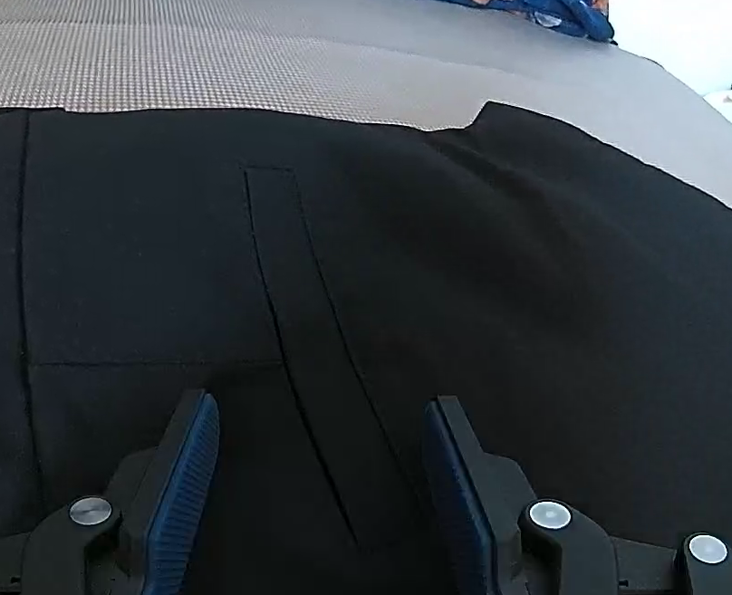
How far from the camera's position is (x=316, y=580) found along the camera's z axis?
10.6 cm

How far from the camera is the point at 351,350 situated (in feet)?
0.469

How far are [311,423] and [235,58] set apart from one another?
0.221 metres

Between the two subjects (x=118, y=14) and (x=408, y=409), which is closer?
(x=408, y=409)

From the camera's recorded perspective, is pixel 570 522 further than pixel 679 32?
No

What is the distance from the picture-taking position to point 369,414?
0.437ft

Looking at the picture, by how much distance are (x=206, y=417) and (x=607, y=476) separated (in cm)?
11.3

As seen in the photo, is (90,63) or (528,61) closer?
(90,63)

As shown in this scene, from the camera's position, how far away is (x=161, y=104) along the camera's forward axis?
0.720ft

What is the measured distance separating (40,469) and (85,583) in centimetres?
4.7

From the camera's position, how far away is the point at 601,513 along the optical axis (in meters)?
0.136

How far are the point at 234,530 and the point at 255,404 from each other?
1.20 inches

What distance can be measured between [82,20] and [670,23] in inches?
38.16

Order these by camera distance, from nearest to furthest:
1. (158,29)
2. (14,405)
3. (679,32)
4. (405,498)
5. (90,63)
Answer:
(14,405) → (405,498) → (90,63) → (158,29) → (679,32)

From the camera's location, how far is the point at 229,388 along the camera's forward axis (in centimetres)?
12.5

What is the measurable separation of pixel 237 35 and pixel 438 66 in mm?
141

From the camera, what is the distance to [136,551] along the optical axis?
6.9 cm

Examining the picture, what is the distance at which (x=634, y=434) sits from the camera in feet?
0.518

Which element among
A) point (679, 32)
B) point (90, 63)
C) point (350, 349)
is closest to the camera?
point (350, 349)

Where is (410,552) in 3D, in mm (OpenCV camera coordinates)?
(11, 58, 116)

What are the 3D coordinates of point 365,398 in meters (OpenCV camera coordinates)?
(0.000, 0.025, 0.136)

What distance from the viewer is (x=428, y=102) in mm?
309

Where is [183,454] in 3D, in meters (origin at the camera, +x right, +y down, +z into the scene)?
(-0.032, 0.028, 0.093)
